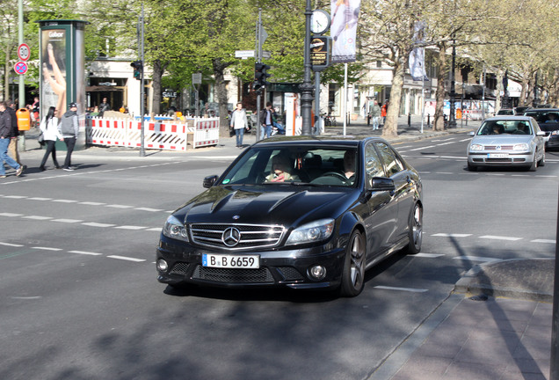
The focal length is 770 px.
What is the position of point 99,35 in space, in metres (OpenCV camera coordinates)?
(-10.44, -8.96, 44.47)

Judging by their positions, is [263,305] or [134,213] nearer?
[263,305]

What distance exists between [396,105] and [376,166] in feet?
111

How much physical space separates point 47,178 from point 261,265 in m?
14.3

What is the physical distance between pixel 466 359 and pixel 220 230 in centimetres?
239

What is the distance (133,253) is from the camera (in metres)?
9.37

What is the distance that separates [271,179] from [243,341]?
8.33 feet

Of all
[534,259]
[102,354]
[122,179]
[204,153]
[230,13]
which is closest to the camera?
[102,354]

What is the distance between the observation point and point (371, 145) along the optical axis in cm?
841

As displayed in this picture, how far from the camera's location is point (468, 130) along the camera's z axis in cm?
5547

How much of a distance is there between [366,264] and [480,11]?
3368cm

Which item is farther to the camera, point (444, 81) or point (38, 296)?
point (444, 81)

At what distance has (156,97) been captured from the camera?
3788 centimetres

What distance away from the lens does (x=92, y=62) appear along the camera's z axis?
200ft

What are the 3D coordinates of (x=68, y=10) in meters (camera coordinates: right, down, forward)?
(-13.99, -11.89, 50.66)

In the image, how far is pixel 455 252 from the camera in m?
9.40

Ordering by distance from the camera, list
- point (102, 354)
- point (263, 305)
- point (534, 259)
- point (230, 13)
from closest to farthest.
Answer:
point (102, 354) → point (263, 305) → point (534, 259) → point (230, 13)

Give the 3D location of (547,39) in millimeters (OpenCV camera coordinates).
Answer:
(20888, -11764, 59750)

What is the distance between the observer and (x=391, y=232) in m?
8.16

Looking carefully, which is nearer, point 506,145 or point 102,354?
point 102,354

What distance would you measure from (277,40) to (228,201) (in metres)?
34.0

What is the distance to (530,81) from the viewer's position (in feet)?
260

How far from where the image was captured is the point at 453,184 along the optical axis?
59.7 ft
